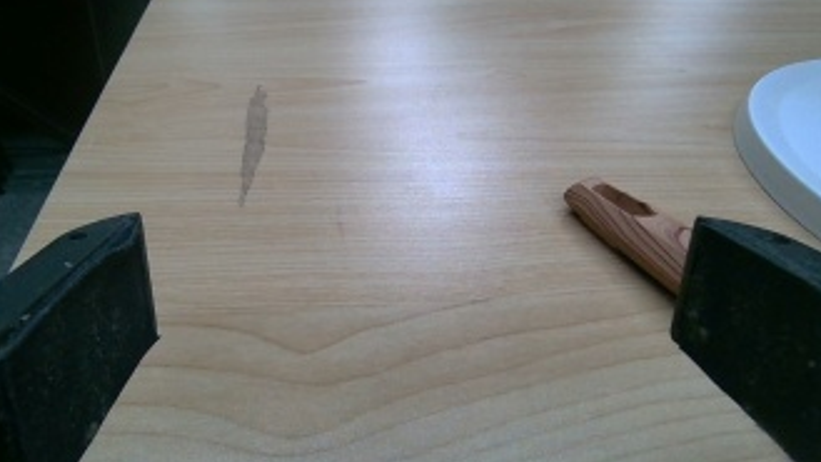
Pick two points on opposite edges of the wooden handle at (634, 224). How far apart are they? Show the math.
Physical span ≈ 1.7 cm
Edges: (617, 248), (648, 206)
Span in the image = √((648 - 617)² + (248 - 206)²) = 52 px
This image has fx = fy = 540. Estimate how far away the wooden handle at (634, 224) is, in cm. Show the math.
Depth = focal length × physical span / span in the image = 540 × 1.7 / 52 = 17.7 cm
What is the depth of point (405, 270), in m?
0.17
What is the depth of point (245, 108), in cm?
25.1
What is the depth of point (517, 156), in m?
0.23
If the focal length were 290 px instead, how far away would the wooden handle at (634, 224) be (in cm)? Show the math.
Depth = focal length × physical span / span in the image = 290 × 1.7 / 52 = 9.5 cm
